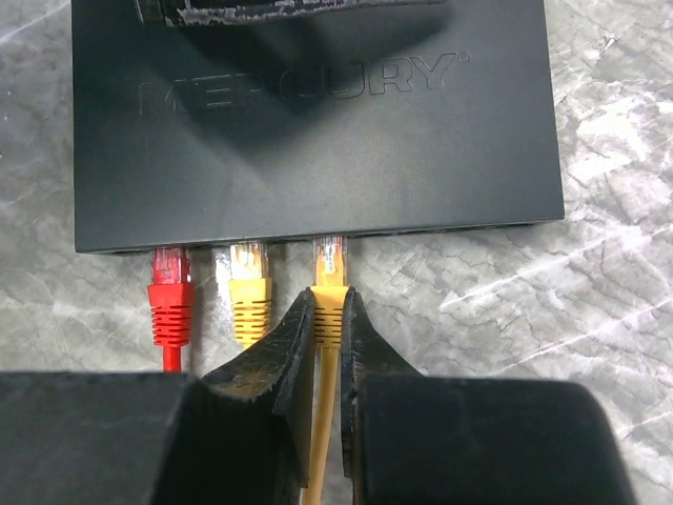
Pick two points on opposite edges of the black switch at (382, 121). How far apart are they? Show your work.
Real span ≈ 15.8 cm
Opposite edges: (74, 127), (554, 119)
Span in pixels = √((554 - 74)² + (127 - 119)²) = 480 px
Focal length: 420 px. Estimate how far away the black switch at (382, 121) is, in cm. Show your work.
Depth = focal length × real span / span in pixels = 420 × 15.8 / 480 = 13.8 cm
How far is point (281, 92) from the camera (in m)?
0.136
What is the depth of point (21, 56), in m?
0.170
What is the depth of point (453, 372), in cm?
14.9
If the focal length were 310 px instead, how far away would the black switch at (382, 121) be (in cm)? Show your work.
Depth = focal length × real span / span in pixels = 310 × 15.8 / 480 = 10.2 cm
